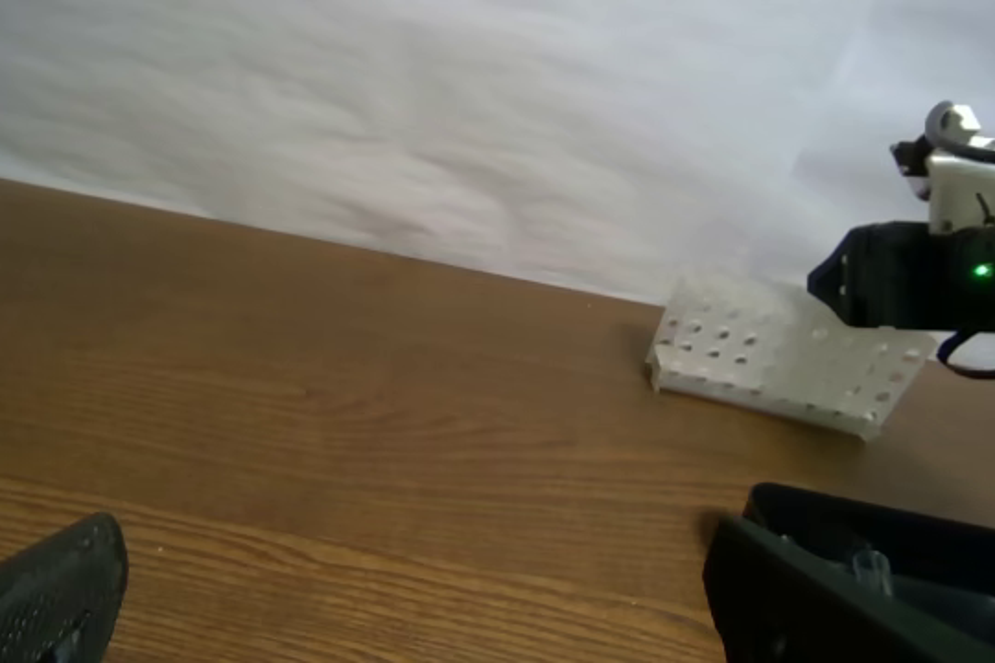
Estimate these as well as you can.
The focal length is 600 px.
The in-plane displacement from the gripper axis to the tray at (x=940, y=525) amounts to 287 millimeters right and 173 millimeters down.
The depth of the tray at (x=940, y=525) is 334 millimeters.
